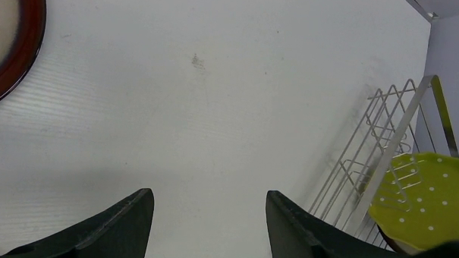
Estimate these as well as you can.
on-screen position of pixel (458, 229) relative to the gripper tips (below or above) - Below.
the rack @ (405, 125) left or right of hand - Right.
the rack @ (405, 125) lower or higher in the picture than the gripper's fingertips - Higher.
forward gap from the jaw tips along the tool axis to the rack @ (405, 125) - 233 mm.
